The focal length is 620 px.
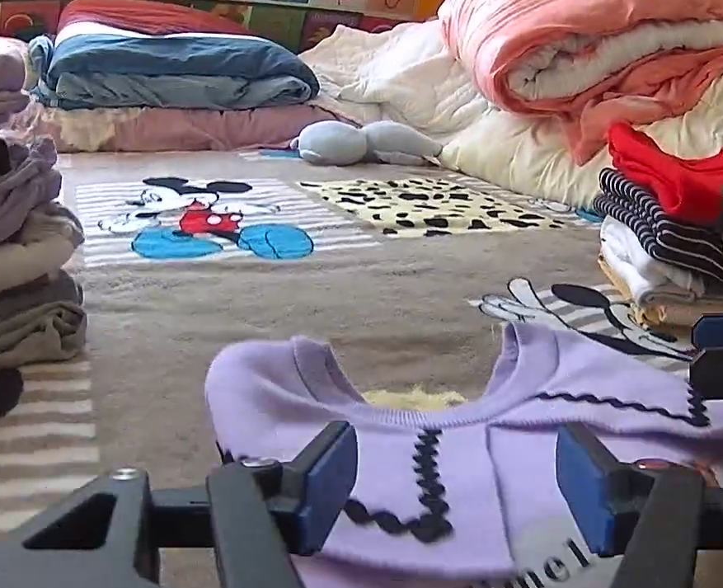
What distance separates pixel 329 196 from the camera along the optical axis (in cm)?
82.2

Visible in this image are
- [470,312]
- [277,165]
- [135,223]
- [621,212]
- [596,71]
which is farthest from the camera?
[277,165]

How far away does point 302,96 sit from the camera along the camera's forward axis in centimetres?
121.9

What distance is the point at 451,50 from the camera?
4.037 feet

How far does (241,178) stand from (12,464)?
0.68m

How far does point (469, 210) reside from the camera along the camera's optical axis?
31.44 inches

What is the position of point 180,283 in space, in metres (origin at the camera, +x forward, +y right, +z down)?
(0.495, -0.151, -0.009)

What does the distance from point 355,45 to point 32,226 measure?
1.29 meters

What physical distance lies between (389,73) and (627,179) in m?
0.83

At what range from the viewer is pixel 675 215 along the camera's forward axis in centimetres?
45.8

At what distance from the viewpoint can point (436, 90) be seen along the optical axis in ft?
4.07

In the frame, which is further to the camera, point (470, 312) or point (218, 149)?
point (218, 149)

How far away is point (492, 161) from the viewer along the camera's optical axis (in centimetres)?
100.3

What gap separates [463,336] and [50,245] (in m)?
0.30

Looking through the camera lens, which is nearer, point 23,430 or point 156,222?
point 23,430

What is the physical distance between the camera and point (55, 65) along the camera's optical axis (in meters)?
0.99

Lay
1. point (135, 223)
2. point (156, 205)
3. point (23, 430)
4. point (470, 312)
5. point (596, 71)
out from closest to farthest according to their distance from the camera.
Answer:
point (23, 430), point (470, 312), point (135, 223), point (156, 205), point (596, 71)

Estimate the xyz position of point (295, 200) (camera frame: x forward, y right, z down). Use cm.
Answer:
(78.4, -8.6, -11.9)

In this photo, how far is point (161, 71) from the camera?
3.576 feet

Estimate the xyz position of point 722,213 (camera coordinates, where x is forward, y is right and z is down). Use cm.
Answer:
(44.9, 30.0, -6.9)

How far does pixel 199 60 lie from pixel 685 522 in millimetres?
1219

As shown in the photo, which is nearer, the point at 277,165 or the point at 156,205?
the point at 156,205

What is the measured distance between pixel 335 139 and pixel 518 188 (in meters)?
0.32
